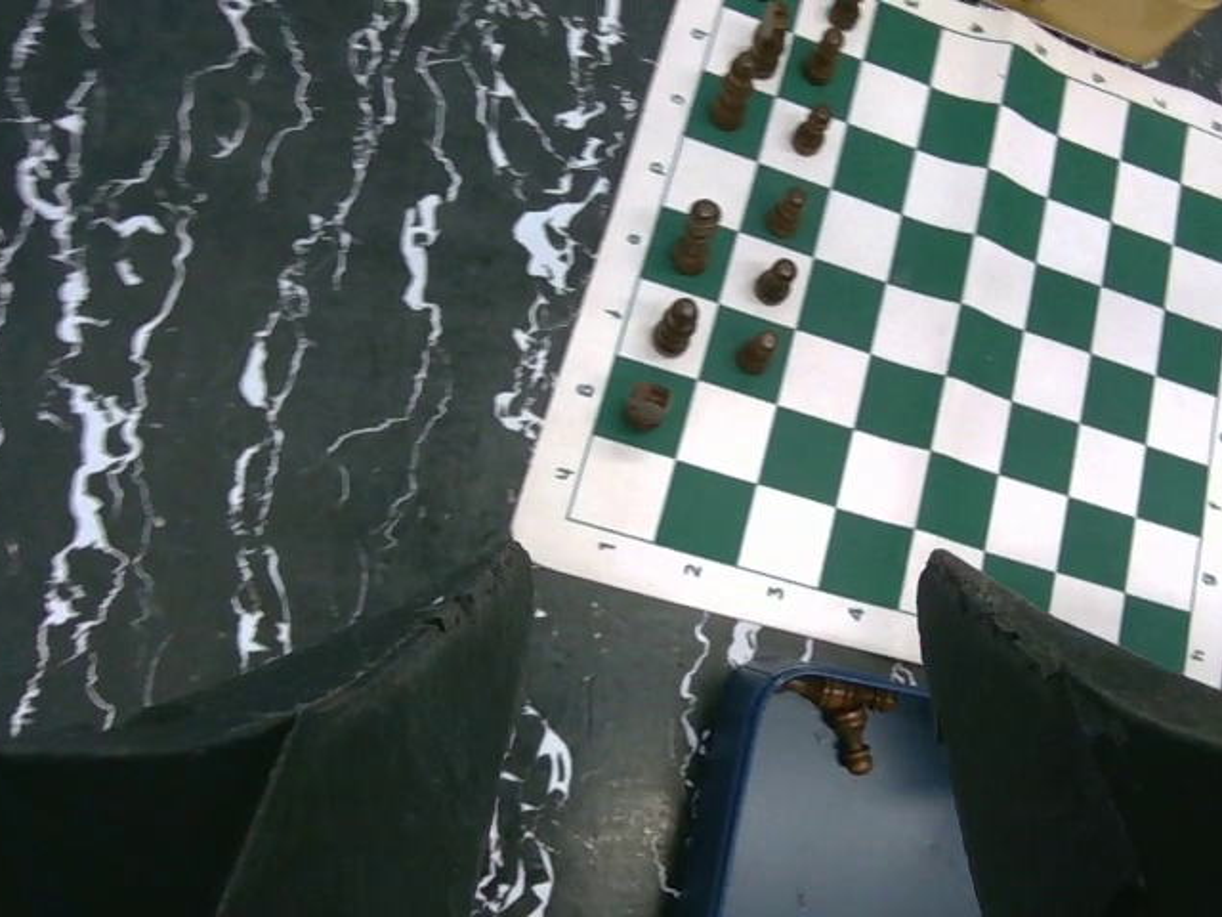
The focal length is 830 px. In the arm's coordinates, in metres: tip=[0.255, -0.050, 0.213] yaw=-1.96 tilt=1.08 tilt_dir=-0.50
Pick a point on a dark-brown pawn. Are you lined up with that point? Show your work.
Dark-brown pawn: at (674, 329)
Spot straight below the gripper: (629, 599)
Error right in the picture ≈ 0.013 m
Error up in the picture ≈ 0.108 m
Picture right, in the arm's axes = (cos(yaw), sin(yaw)) = (cos(-1.96), sin(-1.96)) = (-0.379, -0.925)
Picture up, in the arm's axes = (-sin(yaw), cos(yaw)) = (0.925, -0.379)
Move = error right · picture right + error up · picture up = 0.013 · (-0.379, -0.925) + 0.108 · (0.925, -0.379) = (0.095, -0.053) m
Goal = tip + move = (0.255, -0.050) + (0.095, -0.053) = (0.350, -0.103) m
Length of the move = √(0.095² + (-0.053)²) = 0.109 m
Lined up (within 0.02 m)? 0.109 ≥ 0.02, so no
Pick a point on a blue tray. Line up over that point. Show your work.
Blue tray: at (825, 841)
Spot straight below the gripper: (629, 599)
Error right in the picture ≈ 0.084 m
Error up in the picture ≈ -0.099 m
Picture right, in the arm's axes = (cos(yaw), sin(yaw)) = (cos(-1.96), sin(-1.96)) = (-0.379, -0.925)
Picture up, in the arm's axes = (-sin(yaw), cos(yaw)) = (0.925, -0.379)
Move = error right · picture right + error up · picture up = 0.084 · (-0.379, -0.925) + (-0.099) · (0.925, -0.379) = (-0.123, -0.040) m
Goal = tip + move = (0.255, -0.050) + (-0.123, -0.040) = (0.132, -0.090) m
Length of the move = √((-0.123)² + (-0.040)²) = 0.129 m
Lined up to begin with (within 0.02 m)? 0.129 ≥ 0.02, so no
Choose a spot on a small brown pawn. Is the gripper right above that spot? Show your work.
Small brown pawn: at (776, 277)
Spot straight below the gripper: (629, 599)
Error right in the picture ≈ 0.057 m
Error up in the picture ≈ 0.136 m
Picture right, in the arm's axes = (cos(yaw), sin(yaw)) = (cos(-1.96), sin(-1.96)) = (-0.379, -0.925)
Picture up, in the arm's axes = (-sin(yaw), cos(yaw)) = (0.925, -0.379)
Move = error right · picture right + error up · picture up = 0.057 · (-0.379, -0.925) + 0.136 · (0.925, -0.379) = (0.104, -0.104) m
Goal = tip + move = (0.255, -0.050) + (0.104, -0.104) = (0.359, -0.154) m
Length of the move = √(0.104² + (-0.104)²) = 0.147 m
Lined up (within 0.02 m)? 0.147 ≥ 0.02, so no
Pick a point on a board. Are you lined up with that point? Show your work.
Board: at (995, 411)
Spot straight below the gripper: (629, 599)
Error right in the picture ≈ 0.170 m
Error up in the picture ≈ 0.089 m
Picture right, in the arm's axes = (cos(yaw), sin(yaw)) = (cos(-1.96), sin(-1.96)) = (-0.379, -0.925)
Picture up, in the arm's axes = (-sin(yaw), cos(yaw)) = (0.925, -0.379)
Move = error right · picture right + error up · picture up = 0.170 · (-0.379, -0.925) + 0.089 · (0.925, -0.379) = (0.018, -0.191) m
Goal = tip + move = (0.255, -0.050) + (0.018, -0.191) = (0.273, -0.241) m
Length of the move = √(0.018² + (-0.191)²) = 0.192 m
Lined up (within 0.02 m)? 0.192 ≥ 0.02, so no
